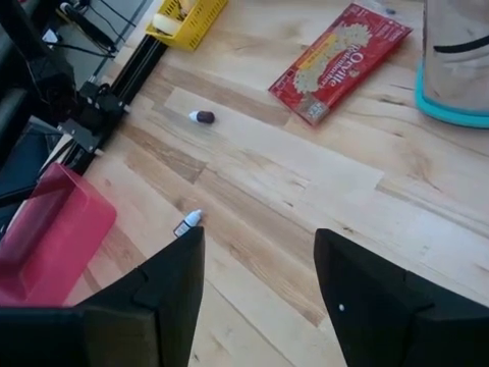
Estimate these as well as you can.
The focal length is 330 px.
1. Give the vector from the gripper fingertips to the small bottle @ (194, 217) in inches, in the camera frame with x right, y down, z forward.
(-2.4, 1.0, 13.8)
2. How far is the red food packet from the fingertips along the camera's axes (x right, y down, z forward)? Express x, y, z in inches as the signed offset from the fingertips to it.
(6.3, -8.2, 12.2)
